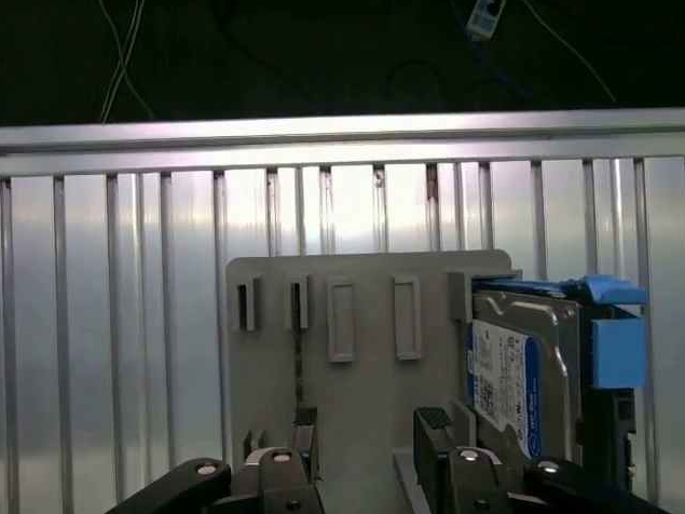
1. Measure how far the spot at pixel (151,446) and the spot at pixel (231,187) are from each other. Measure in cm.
Close to 20.2 cm.
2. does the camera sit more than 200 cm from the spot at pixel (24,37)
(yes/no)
No.
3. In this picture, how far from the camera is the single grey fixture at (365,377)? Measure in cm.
30.8 cm or so.
